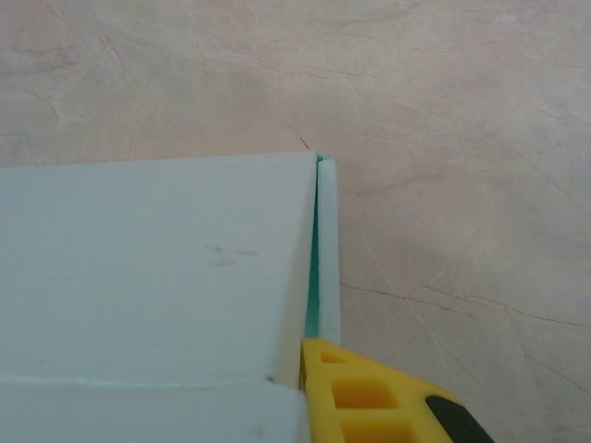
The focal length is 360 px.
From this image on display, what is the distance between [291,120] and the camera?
0.20m

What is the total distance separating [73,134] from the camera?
0.716ft

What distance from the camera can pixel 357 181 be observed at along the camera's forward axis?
174 millimetres

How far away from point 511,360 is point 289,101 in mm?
163

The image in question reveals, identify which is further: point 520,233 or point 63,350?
point 520,233

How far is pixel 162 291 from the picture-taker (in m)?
0.08

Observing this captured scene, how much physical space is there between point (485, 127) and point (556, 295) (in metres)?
0.09

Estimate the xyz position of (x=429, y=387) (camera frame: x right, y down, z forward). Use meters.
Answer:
(0.026, 0.030, 0.066)

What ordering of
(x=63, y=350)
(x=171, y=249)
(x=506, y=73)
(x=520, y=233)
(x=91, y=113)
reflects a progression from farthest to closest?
(x=91, y=113) > (x=506, y=73) > (x=520, y=233) > (x=171, y=249) > (x=63, y=350)

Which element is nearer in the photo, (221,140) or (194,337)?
(194,337)

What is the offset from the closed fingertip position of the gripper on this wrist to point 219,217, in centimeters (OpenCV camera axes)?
(-2.2, -3.7, 1.0)

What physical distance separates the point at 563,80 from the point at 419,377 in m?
0.17

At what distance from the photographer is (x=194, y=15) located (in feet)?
0.88

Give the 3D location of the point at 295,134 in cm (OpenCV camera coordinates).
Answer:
(0.3, -4.7, 19.4)

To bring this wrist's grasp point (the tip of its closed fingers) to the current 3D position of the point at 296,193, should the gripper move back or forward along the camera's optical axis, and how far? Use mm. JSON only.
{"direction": "forward", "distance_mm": 18}

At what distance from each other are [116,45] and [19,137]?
0.311 ft

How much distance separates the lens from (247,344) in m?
0.07

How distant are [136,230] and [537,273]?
146mm

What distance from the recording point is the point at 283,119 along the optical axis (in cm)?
20.1

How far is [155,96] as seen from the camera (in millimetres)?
226

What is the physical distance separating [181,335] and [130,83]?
0.22 m

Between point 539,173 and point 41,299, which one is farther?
point 539,173

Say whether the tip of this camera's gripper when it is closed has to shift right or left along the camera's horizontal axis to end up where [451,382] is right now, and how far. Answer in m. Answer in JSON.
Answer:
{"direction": "right", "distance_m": 0.054}

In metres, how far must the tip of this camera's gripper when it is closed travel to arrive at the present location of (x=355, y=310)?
0.06

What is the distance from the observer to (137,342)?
7.0cm

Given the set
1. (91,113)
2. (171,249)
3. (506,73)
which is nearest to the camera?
(171,249)

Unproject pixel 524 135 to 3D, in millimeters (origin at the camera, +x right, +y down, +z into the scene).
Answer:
(113, -42, 174)
